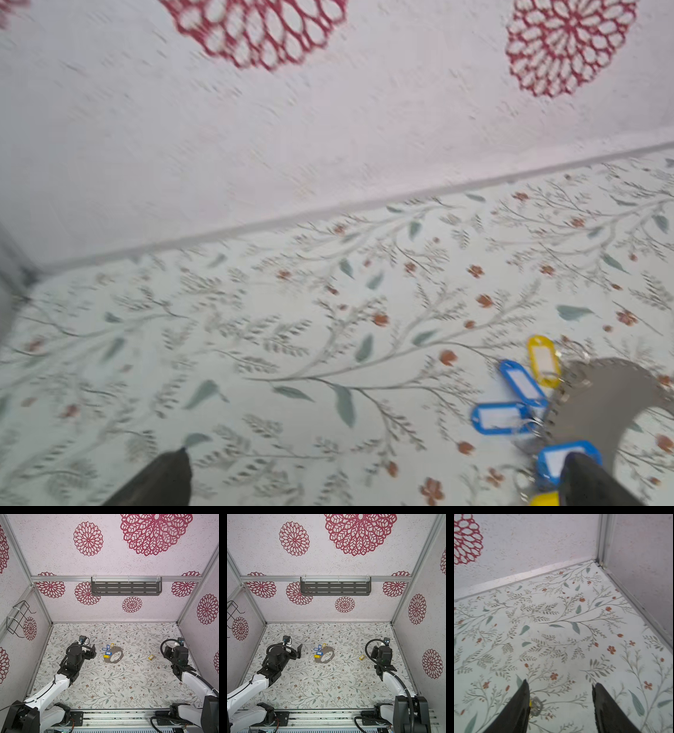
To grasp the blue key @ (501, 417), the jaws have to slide right.
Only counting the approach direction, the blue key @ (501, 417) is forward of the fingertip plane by 162 millimeters.
